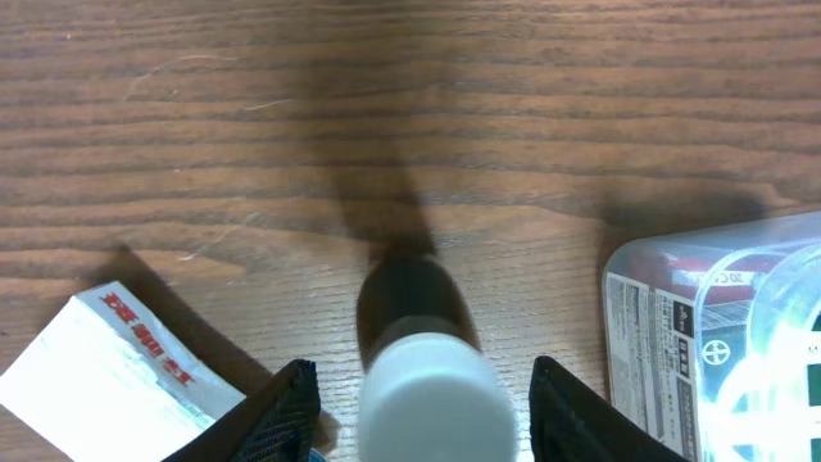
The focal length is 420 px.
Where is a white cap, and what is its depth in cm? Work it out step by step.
Pixel: (434, 406)
Edges: (359, 397), (506, 397)
Size in pixels = 506 − 359 = 147 px
True size ≈ 2.6 cm
Depth = focal length × true size ÷ size in pixels = 420 × 2.6 ÷ 147 = 7.4 cm
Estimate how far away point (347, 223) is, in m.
0.18
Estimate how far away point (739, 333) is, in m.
0.12
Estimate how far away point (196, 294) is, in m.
0.18
